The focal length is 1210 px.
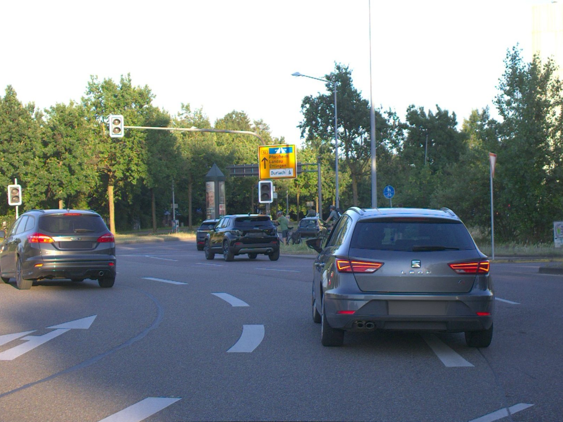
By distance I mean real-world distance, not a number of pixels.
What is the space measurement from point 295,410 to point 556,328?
6.63m

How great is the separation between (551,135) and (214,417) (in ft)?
129

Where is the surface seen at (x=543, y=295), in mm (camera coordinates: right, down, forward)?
(4295, 1373, 19815)

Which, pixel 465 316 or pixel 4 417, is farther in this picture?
pixel 465 316

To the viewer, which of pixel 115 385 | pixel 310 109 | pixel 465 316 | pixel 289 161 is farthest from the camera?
pixel 310 109

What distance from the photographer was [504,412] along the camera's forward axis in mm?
8572

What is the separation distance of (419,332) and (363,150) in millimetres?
67575

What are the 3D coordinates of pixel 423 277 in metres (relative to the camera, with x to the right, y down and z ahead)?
(1.28, 0.59, 10.88)

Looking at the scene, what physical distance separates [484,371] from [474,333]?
53 cm

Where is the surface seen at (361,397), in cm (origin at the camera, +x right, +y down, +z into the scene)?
(61, 141, 917)

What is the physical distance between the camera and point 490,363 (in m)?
11.2

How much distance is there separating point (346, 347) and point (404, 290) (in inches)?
42.7

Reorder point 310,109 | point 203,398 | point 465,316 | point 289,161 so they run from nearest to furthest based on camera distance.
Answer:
point 203,398, point 465,316, point 289,161, point 310,109

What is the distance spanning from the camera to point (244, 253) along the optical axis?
1516 inches

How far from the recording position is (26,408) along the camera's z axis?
28.3 feet

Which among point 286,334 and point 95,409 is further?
point 286,334

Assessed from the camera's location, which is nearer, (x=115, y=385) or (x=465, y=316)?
(x=115, y=385)

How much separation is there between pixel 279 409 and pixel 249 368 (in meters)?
2.13

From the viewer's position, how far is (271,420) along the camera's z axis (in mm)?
8224

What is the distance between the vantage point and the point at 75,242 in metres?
21.3

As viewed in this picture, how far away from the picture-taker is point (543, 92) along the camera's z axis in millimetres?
45968

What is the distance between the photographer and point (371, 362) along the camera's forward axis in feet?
37.2

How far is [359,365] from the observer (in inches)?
432
